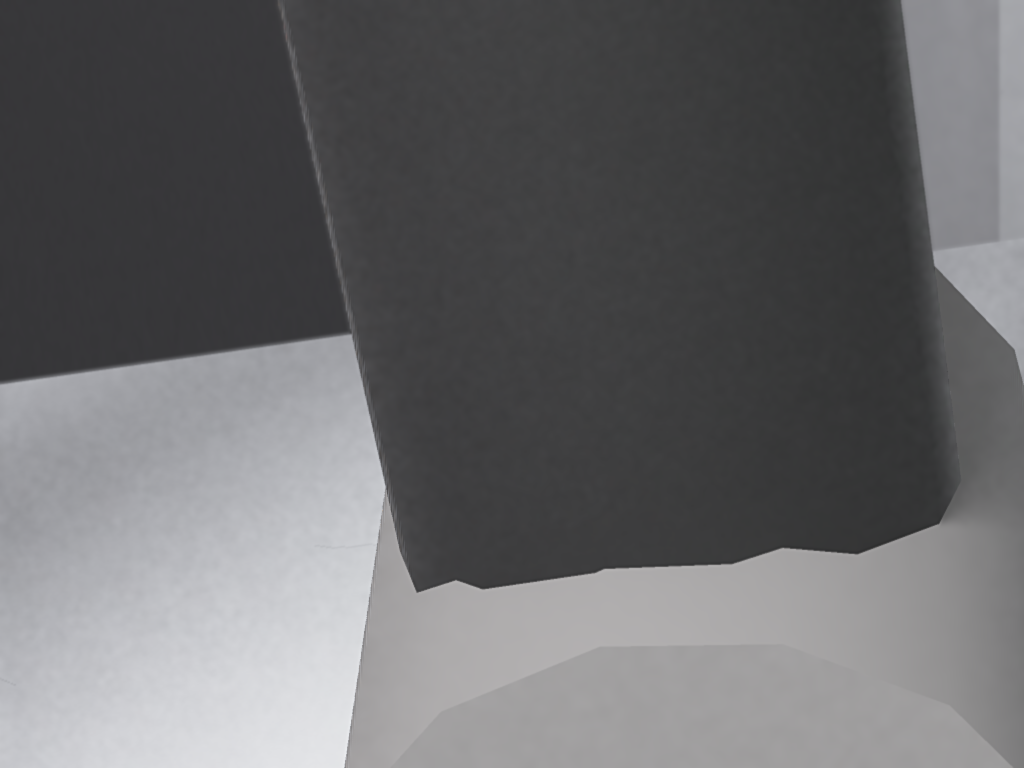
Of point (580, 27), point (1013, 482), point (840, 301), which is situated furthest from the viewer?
point (1013, 482)

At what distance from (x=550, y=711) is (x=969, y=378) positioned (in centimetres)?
10.5

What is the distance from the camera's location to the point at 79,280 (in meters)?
2.10

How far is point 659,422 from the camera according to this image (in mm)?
479

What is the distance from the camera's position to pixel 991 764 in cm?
48.4

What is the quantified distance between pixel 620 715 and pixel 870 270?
65 millimetres

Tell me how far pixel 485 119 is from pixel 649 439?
49 millimetres

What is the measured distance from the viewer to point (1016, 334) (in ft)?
2.71

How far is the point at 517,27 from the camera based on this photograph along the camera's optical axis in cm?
44.9

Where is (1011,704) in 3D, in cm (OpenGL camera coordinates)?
(6.5, -4.2, -49.6)

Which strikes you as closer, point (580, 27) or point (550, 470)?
point (580, 27)

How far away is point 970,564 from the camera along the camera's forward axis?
51.3 centimetres

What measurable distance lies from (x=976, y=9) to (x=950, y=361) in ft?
4.18

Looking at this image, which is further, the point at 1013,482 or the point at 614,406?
the point at 1013,482

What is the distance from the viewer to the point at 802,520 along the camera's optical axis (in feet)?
1.61

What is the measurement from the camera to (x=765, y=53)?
0.46m

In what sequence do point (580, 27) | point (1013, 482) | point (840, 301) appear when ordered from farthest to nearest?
point (1013, 482) → point (840, 301) → point (580, 27)

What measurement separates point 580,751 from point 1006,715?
0.06m

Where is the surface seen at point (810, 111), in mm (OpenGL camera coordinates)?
(36, 33, -466)

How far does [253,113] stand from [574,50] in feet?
5.93

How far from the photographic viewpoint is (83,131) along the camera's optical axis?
2244 millimetres

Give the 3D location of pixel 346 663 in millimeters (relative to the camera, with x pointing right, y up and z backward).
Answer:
(-32, -54, -742)
